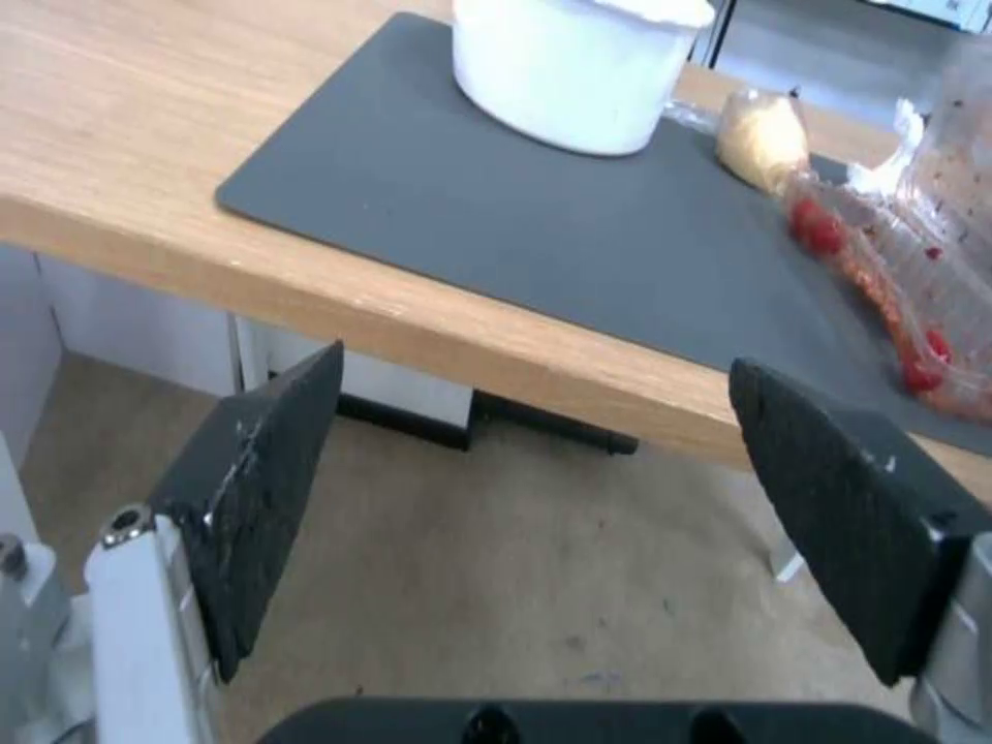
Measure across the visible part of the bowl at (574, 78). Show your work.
Real size ~ 18.7 cm
Endpoints: (455, 78), (678, 78)
Apparent size = 678 - 455 = 223 px
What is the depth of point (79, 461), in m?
1.01
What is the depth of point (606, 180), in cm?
40.1
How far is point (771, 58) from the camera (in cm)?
269.4
